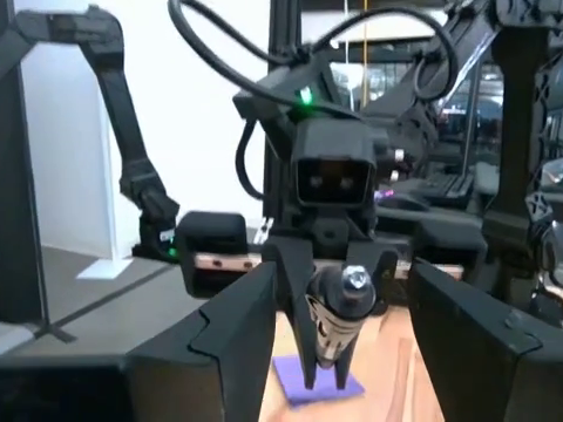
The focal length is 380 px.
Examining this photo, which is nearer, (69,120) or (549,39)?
(549,39)

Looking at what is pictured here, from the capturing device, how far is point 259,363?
0.276 feet

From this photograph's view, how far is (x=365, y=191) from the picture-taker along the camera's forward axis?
0.700ft

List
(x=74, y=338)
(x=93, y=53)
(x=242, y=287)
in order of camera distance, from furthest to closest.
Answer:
(x=74, y=338), (x=93, y=53), (x=242, y=287)

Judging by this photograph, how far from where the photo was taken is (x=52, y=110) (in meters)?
2.58

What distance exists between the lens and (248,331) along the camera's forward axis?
73mm

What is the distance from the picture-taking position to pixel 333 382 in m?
0.38

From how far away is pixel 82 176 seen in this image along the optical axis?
264.0cm

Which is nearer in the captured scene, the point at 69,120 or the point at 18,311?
the point at 18,311

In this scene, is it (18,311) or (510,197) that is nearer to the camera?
(510,197)

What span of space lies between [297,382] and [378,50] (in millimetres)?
3196

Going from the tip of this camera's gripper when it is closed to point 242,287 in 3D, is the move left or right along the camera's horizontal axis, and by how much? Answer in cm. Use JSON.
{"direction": "left", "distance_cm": 2.8}

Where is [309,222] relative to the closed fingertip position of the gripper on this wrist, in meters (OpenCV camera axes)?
(-0.002, -0.012, 0.120)

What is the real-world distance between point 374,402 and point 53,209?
302.0 cm

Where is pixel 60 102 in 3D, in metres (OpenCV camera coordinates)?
(-1.413, -0.697, 2.540)

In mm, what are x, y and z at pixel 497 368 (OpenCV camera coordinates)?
(36, 26, 60)

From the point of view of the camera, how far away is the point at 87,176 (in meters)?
2.63

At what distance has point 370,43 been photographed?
308.5 centimetres

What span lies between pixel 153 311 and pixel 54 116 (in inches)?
58.71

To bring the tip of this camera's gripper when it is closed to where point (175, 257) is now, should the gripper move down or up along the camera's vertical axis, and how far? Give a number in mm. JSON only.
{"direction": "down", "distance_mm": 65}

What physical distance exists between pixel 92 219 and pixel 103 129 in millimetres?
652

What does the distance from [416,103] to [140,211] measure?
21.64 inches

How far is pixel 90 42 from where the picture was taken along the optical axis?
611 millimetres

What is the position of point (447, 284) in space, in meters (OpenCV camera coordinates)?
(0.038, 0.017, 0.083)

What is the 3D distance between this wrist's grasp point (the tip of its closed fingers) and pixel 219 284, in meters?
0.14

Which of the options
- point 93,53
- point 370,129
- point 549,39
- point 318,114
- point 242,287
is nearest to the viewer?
point 242,287

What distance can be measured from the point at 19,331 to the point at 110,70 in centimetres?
53.1
